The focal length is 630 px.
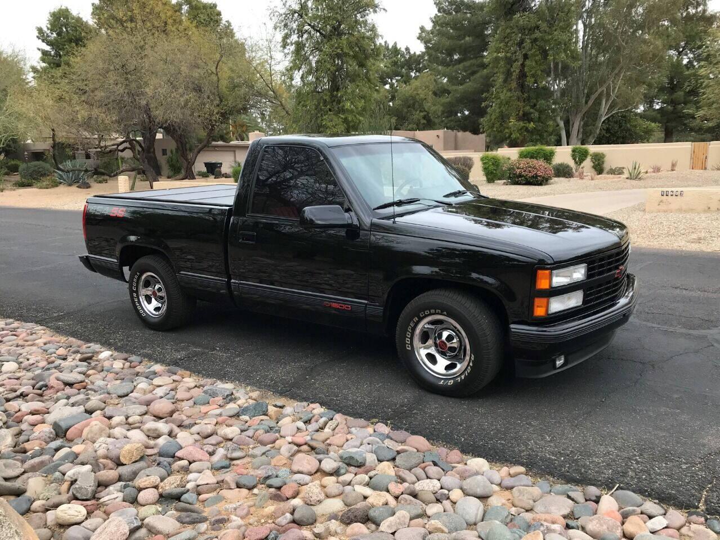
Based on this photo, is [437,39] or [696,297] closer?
[696,297]

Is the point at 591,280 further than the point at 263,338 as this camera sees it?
No

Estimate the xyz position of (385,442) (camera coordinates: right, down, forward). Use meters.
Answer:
(0.17, 1.12, 4.06)

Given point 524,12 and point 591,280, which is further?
point 524,12

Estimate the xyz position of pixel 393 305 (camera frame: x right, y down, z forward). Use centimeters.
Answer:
(27, 28, 507)

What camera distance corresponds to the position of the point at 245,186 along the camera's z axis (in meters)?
5.73

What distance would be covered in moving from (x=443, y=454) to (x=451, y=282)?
130 cm

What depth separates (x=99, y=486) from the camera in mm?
3652

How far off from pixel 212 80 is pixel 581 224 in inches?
1106

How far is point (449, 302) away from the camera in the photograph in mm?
4547

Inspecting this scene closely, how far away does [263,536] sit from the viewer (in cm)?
309

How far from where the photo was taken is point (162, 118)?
2903 cm

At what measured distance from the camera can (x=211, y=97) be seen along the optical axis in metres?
30.1

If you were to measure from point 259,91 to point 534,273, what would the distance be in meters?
29.3

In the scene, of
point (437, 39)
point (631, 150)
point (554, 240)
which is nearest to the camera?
point (554, 240)

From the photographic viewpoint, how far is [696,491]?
344 cm

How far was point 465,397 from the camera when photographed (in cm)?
473

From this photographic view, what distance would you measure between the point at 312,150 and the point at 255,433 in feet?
8.02

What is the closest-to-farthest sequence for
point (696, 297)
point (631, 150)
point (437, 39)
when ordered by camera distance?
1. point (696, 297)
2. point (631, 150)
3. point (437, 39)

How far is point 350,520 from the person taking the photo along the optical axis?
3238 millimetres

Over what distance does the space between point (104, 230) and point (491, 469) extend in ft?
16.7

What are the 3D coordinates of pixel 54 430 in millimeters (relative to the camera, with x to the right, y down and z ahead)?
(-2121, 1115, 4371)

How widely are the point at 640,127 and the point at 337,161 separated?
45876 millimetres
